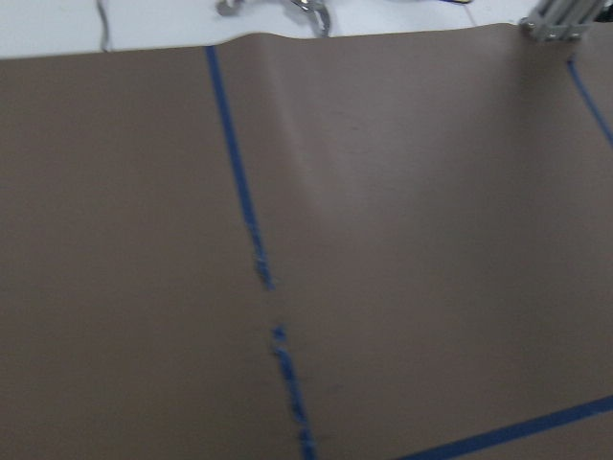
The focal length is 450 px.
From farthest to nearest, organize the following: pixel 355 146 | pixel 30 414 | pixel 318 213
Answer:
pixel 355 146 → pixel 318 213 → pixel 30 414

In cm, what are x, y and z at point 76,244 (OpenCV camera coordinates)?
(-16.6, 0.9, 32.1)

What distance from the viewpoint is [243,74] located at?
1.346 feet

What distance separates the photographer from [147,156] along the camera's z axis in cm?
35.9

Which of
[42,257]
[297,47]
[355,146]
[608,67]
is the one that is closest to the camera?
[42,257]

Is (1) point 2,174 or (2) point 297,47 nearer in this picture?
(1) point 2,174

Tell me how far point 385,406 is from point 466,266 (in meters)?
0.14

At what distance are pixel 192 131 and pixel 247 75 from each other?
0.08m

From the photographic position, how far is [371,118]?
42.5cm

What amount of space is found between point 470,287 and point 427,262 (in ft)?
0.14

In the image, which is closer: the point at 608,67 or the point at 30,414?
the point at 30,414

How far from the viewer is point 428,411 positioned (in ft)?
1.08

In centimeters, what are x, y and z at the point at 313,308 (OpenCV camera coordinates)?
(0.5, 5.8, 34.2)

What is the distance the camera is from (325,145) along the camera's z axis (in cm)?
40.2

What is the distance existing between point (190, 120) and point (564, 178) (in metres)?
0.37

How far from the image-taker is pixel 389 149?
417 mm

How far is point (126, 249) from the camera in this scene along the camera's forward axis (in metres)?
0.33

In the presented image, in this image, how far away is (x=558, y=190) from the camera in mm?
445

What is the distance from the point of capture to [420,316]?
0.36 m

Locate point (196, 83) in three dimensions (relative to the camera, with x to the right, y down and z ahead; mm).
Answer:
(-97, -132, 394)

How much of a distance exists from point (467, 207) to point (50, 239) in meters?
0.35

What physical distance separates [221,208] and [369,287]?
13.4cm

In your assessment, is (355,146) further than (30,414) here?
Yes
